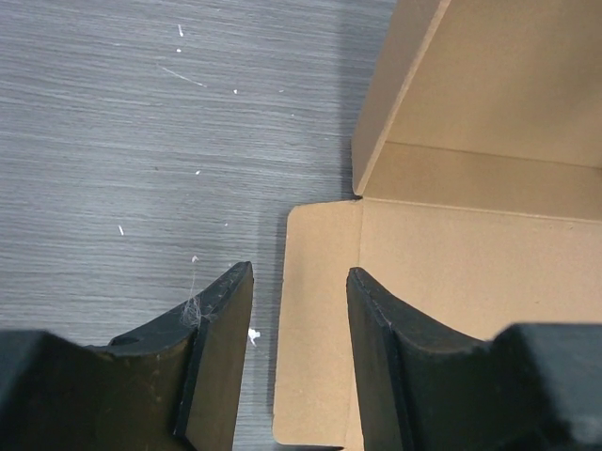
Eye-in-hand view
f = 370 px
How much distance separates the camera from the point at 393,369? Roughly 74 mm.
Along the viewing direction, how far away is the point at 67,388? Roughly 39 mm.
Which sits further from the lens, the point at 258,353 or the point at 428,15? The point at 258,353.
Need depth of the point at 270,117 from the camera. Roughly 293 mm.
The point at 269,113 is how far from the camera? Roughly 293 mm.
